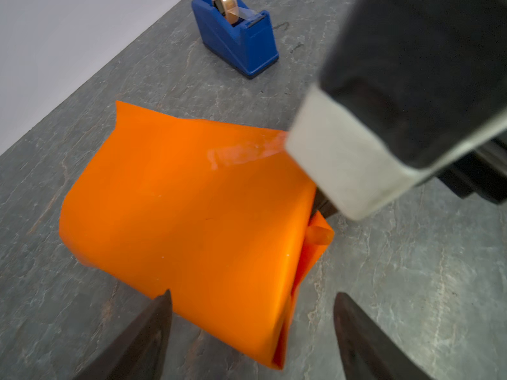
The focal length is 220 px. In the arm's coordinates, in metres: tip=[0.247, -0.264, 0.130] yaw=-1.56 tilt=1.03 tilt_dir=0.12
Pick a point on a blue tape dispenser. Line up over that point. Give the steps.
Blue tape dispenser: pixel (236, 38)
Where the gripper would land: (255, 313)
Offset right in the image ≈ -0.022 m
Offset up in the image ≈ 0.327 m
Image right, in the arm's axes = (cos(yaw), sin(yaw)) = (cos(-1.56), sin(-1.56)) = (0.011, -1.000)
Image up, in the arm's axes = (-sin(yaw), cos(yaw)) = (1.000, 0.011)
Move = offset right × image right + offset up × image up = -0.022 × (0.011, -1.000) + 0.327 × (1.000, 0.011) = (0.327, 0.026) m
Target = tip + move = (0.247, -0.264) + (0.327, 0.026) = (0.574, -0.238) m
Distance to move = √(0.327² + 0.026²) = 0.328 m
Lined up to begin with (within 0.02 m)? 0.328 ≥ 0.02, so no
